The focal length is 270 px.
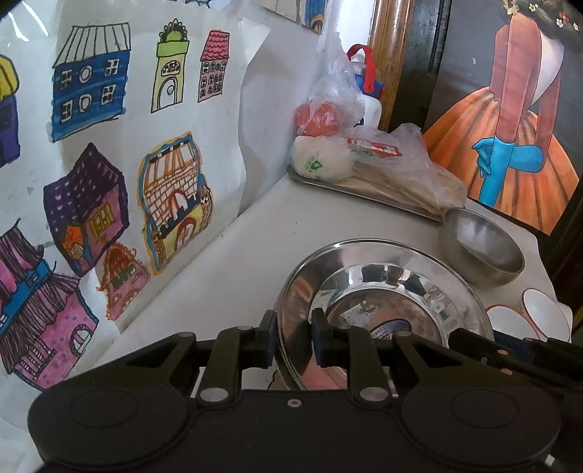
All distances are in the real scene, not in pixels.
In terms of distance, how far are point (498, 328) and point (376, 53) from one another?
516mm

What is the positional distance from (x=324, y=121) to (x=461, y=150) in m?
0.540

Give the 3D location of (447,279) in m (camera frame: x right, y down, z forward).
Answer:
(0.123, 0.023, 0.193)

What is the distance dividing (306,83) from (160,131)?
12.29 inches

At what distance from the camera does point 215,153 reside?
0.779 ft

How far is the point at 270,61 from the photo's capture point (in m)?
0.265

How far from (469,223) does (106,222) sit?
39.4 centimetres

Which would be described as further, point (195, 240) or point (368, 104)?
point (368, 104)

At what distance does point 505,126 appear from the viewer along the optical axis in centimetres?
55.3

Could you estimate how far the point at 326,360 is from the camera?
0.324 feet

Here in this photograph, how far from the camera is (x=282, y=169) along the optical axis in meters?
0.408

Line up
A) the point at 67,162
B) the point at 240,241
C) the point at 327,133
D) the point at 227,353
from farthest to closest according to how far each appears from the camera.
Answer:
the point at 327,133 → the point at 240,241 → the point at 67,162 → the point at 227,353

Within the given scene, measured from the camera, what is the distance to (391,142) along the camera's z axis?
15.74 inches

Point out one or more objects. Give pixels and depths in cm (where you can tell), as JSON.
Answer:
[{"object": "steel bowl", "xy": [481, 247], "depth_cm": 29.9}, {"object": "metal tray", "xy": [401, 206], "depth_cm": 38.0}, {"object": "shiny steel plate", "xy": [383, 284], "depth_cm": 20.5}, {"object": "red-rimmed white bowl", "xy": [543, 313]}]

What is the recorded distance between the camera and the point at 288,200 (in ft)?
1.189

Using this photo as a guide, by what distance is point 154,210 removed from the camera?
0.607 ft

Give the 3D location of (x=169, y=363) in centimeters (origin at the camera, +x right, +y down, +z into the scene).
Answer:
(-3.7, 3.4, 7.1)

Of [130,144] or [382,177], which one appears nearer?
[130,144]
